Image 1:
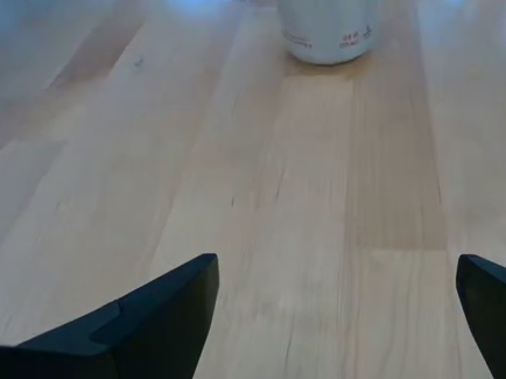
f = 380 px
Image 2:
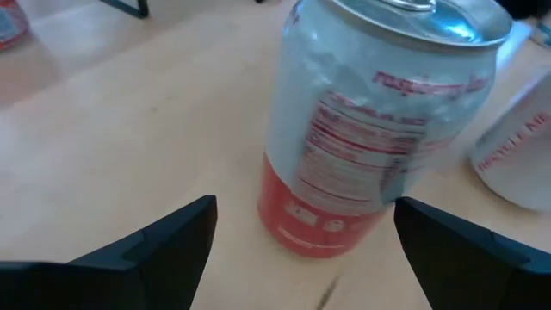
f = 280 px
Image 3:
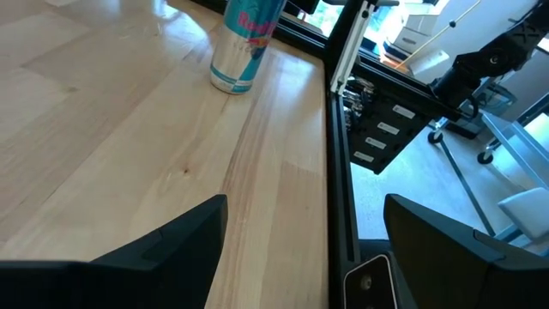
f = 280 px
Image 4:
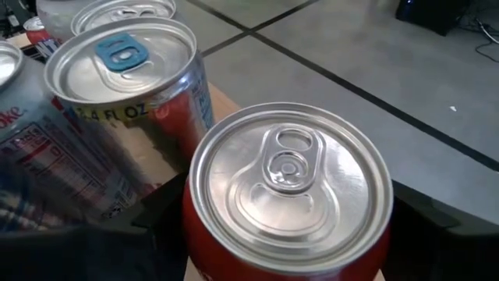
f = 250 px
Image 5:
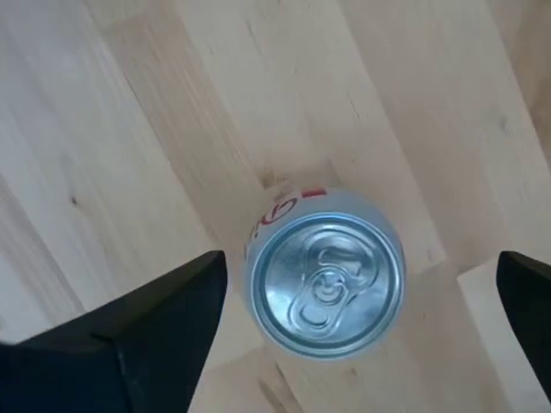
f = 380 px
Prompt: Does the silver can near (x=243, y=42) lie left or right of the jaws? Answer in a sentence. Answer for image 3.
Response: The answer is left.

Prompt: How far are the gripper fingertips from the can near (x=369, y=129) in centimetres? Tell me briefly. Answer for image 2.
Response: 4.3 cm.

